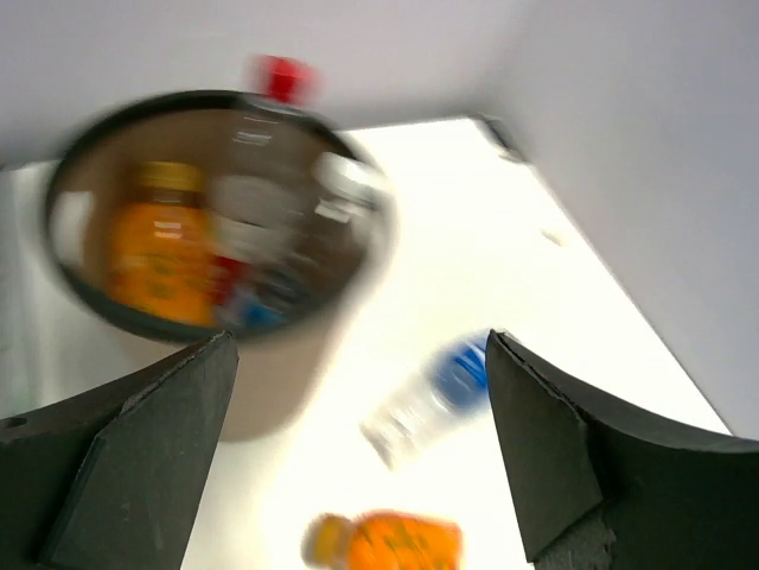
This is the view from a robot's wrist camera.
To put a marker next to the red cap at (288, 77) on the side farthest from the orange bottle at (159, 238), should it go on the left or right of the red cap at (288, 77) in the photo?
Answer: Right.
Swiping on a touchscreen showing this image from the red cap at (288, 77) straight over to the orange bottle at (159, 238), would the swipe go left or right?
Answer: Left.
